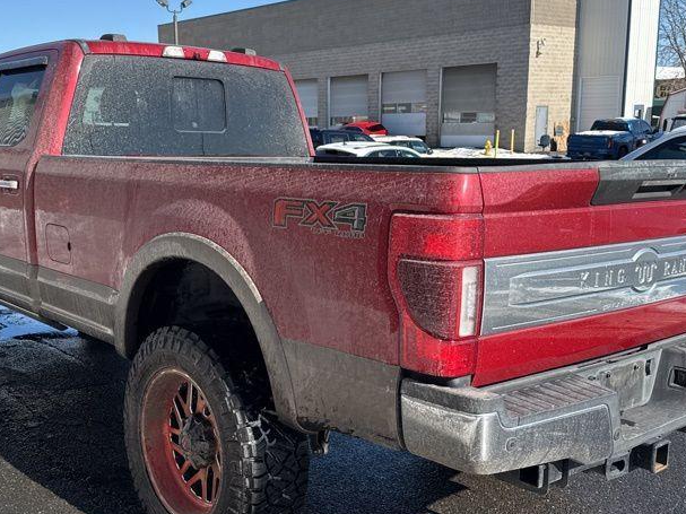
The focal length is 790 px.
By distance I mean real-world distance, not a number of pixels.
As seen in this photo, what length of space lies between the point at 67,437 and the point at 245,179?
7.73ft

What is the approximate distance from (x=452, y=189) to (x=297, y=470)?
1.28 meters

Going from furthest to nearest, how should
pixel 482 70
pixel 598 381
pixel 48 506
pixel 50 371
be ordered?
pixel 482 70 → pixel 50 371 → pixel 48 506 → pixel 598 381

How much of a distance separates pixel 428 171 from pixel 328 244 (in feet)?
1.33

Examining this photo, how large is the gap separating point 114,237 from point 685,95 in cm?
3159

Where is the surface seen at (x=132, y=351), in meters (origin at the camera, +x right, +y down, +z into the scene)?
(-0.93, 0.42, 3.44)

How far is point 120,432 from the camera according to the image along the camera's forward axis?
4.45 meters

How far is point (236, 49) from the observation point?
5193mm

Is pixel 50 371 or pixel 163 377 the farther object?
pixel 50 371

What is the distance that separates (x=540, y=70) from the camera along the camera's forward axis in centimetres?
3950

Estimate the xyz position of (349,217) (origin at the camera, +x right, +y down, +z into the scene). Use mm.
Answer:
(18, -119, 2414)

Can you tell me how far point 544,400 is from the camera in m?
2.47

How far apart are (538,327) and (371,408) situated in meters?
0.57

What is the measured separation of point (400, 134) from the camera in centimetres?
4503

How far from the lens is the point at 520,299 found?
243 centimetres

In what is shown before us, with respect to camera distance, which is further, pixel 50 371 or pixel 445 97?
pixel 445 97

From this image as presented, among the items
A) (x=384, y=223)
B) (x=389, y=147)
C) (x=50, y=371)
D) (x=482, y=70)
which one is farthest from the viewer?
(x=482, y=70)

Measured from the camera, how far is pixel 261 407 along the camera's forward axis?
288cm

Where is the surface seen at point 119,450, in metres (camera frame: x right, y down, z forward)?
(-1.21, 1.05, 4.19)

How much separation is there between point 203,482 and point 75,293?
1213mm

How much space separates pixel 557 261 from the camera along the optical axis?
8.26 ft

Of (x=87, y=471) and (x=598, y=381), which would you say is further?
(x=87, y=471)

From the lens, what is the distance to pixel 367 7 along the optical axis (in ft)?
147
